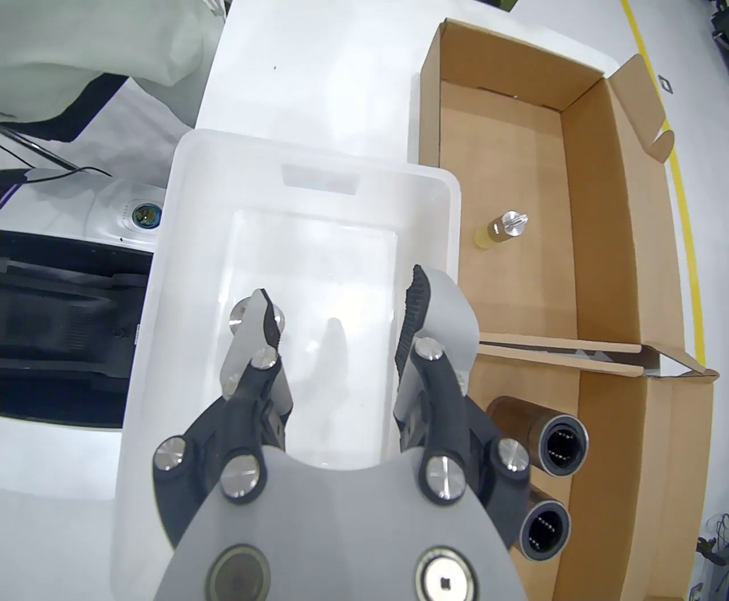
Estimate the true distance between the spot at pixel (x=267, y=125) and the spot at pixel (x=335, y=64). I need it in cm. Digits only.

11.7

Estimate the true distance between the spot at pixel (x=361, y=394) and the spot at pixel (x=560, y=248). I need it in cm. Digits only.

28.9

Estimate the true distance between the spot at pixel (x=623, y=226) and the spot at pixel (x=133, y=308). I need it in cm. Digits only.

78.8

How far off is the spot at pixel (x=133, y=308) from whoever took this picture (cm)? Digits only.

53.6

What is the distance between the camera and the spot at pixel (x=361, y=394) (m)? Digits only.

0.264

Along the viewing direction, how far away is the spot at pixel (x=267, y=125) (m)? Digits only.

0.286

